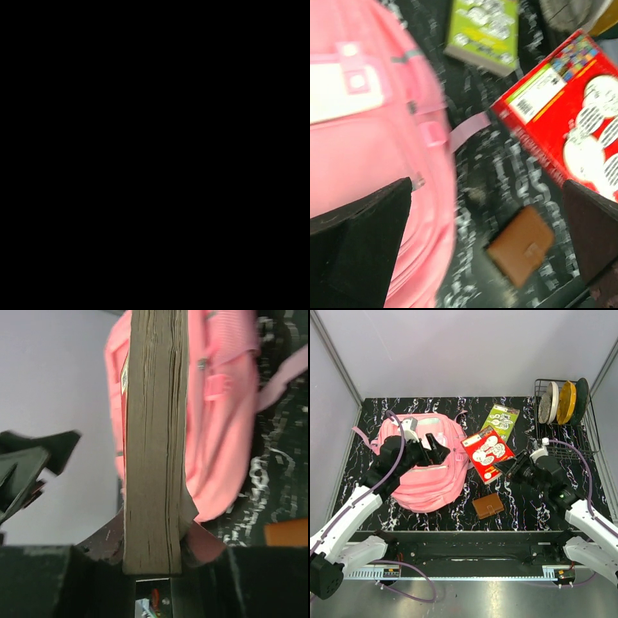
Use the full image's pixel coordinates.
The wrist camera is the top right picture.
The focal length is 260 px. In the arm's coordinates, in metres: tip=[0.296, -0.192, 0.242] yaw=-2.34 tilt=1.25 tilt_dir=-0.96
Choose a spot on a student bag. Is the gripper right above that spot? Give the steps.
Student bag: at (342, 121)
Where the gripper would land: (397, 215)
Offset right in the picture ≈ -0.082 m
Offset up in the picture ≈ 0.076 m
Picture right, in the arm's axes = (cos(yaw), sin(yaw)) = (cos(-2.34), sin(-2.34)) = (-0.696, -0.718)
Picture up, in the arm's axes = (-sin(yaw), cos(yaw)) = (0.718, -0.696)
Move = offset right × picture right + offset up × picture up = -0.082 × (-0.696, -0.718) + 0.076 × (0.718, -0.696) = (0.112, 0.006) m
Target = tip + move = (0.296, -0.192) + (0.112, 0.006) = (0.408, -0.186) m
Length of the move = √(0.112² + 0.006²) = 0.112 m
Lined up (within 0.02 m)? 0.112 ≥ 0.02, so no
